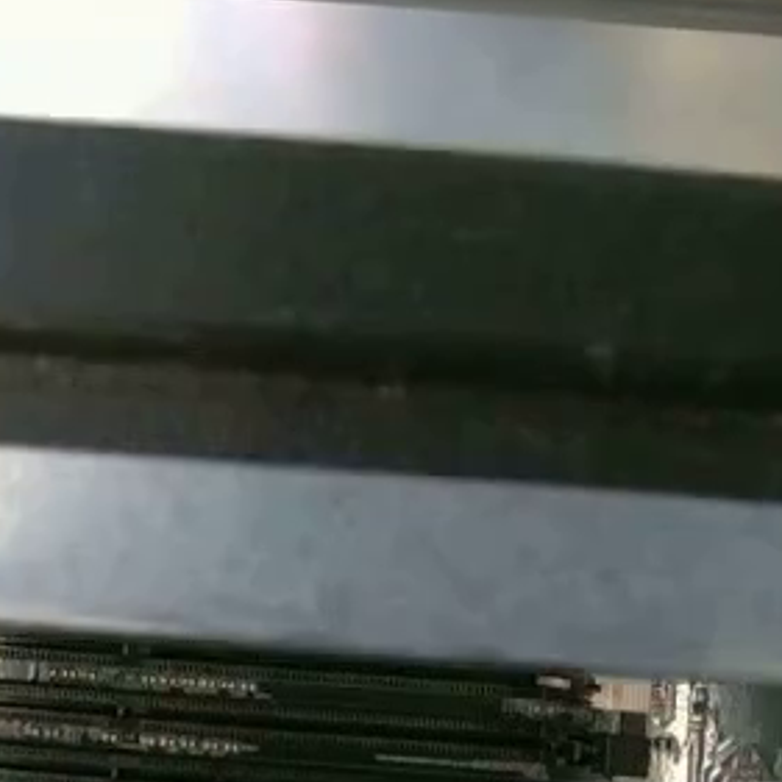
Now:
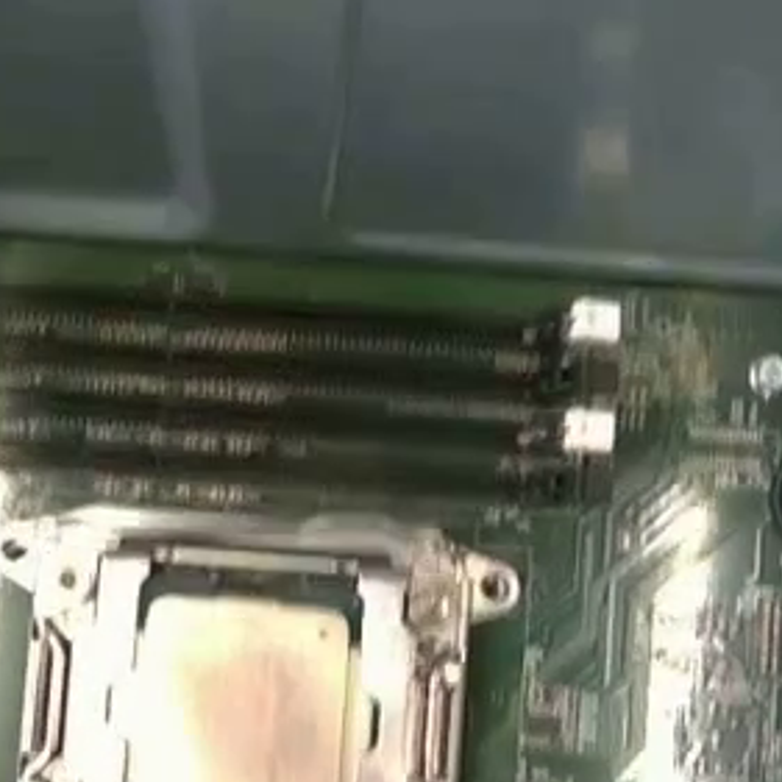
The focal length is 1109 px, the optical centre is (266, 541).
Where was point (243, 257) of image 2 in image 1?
hidden
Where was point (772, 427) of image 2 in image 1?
out of view
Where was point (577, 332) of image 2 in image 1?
[600, 701]
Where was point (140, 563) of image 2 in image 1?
out of view
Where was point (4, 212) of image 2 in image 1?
out of view
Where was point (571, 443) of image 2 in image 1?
out of view
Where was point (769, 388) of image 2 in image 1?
out of view
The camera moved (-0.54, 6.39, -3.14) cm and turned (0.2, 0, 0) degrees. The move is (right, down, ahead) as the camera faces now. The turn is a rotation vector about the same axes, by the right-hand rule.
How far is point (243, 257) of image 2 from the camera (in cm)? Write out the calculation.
Match in image 1: hidden, so can't triangulate
Depth ≈ 22.0 cm
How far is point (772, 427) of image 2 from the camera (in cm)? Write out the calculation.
Match in image 1: out of view, so can't triangulate
Depth ≈ 21.8 cm
